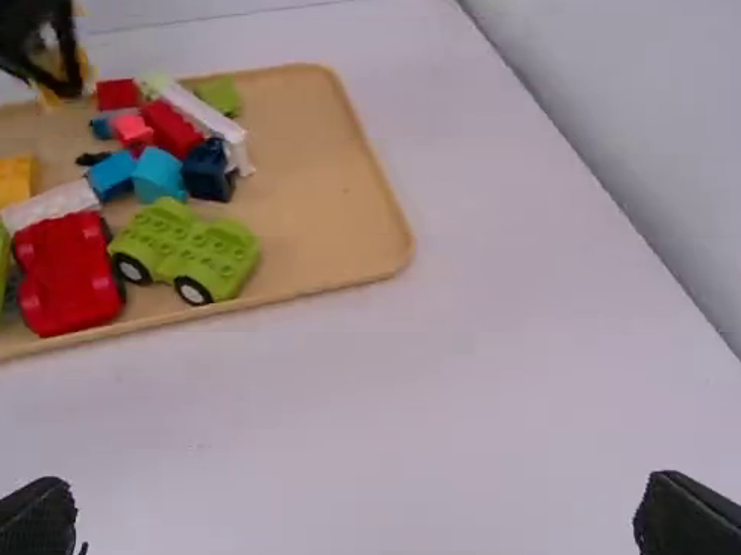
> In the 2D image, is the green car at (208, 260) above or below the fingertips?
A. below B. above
B
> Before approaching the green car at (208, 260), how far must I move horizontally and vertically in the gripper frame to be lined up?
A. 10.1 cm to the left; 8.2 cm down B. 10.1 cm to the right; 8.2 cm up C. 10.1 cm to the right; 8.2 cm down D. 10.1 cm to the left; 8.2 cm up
A
